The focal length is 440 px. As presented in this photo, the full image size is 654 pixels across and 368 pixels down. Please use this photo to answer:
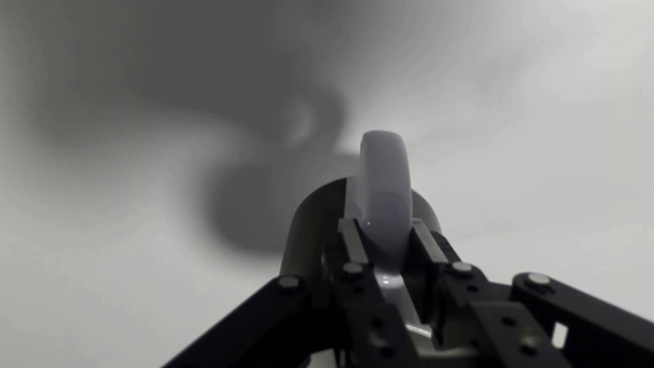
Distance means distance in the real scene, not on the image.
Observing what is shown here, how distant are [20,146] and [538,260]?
0.35 meters

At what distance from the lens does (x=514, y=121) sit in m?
0.25

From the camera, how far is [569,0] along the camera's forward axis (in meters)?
0.21

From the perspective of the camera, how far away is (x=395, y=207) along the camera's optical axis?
0.510ft

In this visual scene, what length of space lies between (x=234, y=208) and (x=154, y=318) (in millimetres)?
150

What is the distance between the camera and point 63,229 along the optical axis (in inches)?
12.40

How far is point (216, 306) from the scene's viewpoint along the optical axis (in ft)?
1.16

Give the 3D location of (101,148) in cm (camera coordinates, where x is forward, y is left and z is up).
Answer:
(27.3, 14.4, 2.3)

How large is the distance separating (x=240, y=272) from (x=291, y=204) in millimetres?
79

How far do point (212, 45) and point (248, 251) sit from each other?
14.7 centimetres

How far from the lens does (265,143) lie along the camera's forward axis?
0.26 meters

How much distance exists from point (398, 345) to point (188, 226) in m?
0.24

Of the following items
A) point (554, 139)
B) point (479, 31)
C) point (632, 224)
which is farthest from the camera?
point (632, 224)

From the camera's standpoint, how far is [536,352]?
89 millimetres

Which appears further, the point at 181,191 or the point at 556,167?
the point at 181,191

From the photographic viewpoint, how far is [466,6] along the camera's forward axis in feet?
0.71

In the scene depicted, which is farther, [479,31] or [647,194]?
[647,194]

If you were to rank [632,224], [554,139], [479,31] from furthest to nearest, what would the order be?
[632,224], [554,139], [479,31]

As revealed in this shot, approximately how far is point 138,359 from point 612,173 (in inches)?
16.07

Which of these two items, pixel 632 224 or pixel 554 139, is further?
pixel 632 224

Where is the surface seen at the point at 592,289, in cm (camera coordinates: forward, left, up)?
(31.5, -18.1, -7.2)

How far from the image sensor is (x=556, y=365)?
8.6 cm

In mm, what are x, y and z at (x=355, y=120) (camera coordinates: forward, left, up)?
(252, -15, 36)
